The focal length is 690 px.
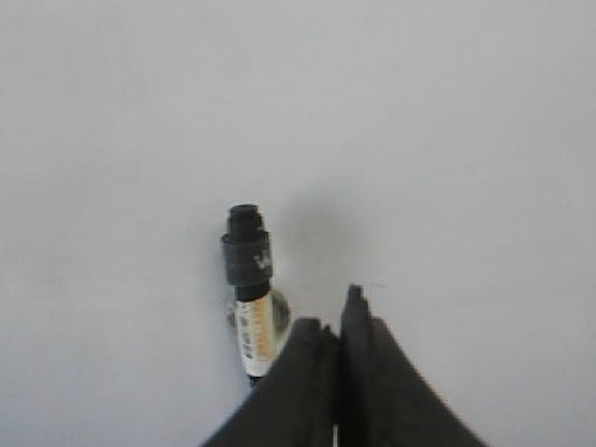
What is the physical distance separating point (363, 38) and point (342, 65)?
1.4 centimetres

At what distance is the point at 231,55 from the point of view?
29.9cm

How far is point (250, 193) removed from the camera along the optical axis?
32.2cm

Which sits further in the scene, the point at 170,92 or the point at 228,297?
the point at 228,297

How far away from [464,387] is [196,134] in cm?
18.7

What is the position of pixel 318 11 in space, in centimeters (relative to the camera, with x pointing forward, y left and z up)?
(29.2, -0.9, 9.0)

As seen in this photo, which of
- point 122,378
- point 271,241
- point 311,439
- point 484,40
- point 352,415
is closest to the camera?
point 311,439

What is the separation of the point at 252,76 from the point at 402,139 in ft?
0.239

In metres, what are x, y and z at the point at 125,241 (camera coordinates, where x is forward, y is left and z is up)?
(0.332, 0.081, -0.008)

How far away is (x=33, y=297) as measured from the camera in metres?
0.343

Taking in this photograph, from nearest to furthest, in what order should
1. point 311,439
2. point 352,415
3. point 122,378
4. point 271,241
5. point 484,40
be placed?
point 311,439, point 352,415, point 484,40, point 271,241, point 122,378

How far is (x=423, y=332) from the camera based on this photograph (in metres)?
0.345

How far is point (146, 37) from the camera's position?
298 mm

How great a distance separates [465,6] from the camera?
0.288 metres

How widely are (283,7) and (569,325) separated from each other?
0.207 m

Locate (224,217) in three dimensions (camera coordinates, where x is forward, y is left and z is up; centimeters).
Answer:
(32.6, 3.4, 0.3)

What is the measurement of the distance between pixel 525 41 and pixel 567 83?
0.090ft

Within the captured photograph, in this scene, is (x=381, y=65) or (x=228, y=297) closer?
(x=381, y=65)

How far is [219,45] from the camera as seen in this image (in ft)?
0.978

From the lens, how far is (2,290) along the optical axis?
1.123 feet

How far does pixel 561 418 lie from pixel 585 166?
0.454 ft

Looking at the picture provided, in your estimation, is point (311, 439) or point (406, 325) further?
point (406, 325)

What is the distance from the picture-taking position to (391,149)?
312 mm
